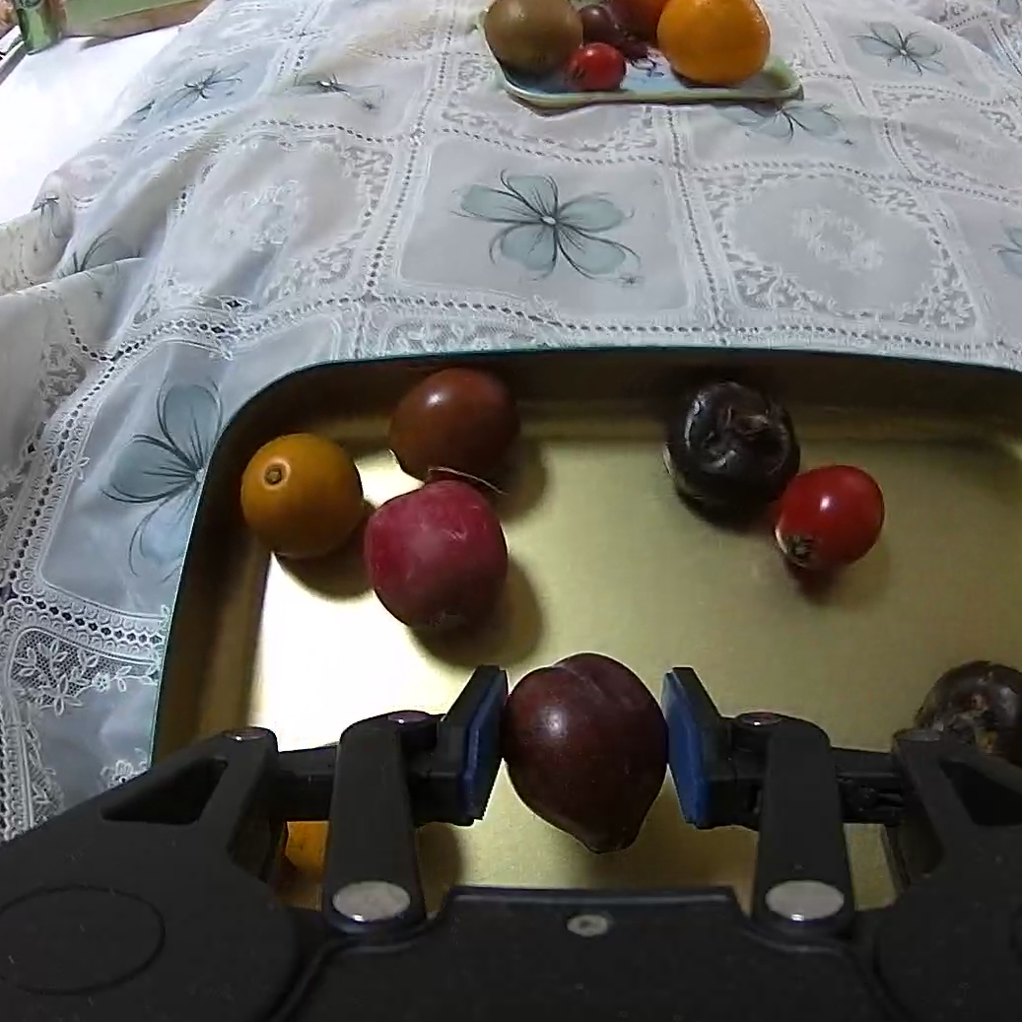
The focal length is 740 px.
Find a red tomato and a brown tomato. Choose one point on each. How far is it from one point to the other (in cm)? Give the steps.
Red tomato: pixel (831, 518), depth ~ 20.9 cm
Brown tomato: pixel (453, 428), depth ~ 21.7 cm
Gap in the image plane ~ 11.5 cm
Depth gap = 21.7 - 20.9 = 0.8 cm
Total distance = sqrt(gap in the image plane**2 + depth gap**2) = sqrt(11.5**2 + 0.8**2) = 11.5 cm
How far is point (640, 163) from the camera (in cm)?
34.4
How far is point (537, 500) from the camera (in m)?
0.237
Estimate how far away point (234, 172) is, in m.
0.298
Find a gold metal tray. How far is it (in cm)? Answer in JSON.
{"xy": [929, 640], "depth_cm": 22.0}
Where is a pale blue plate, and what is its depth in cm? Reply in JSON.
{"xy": [742, 90], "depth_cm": 38.5}
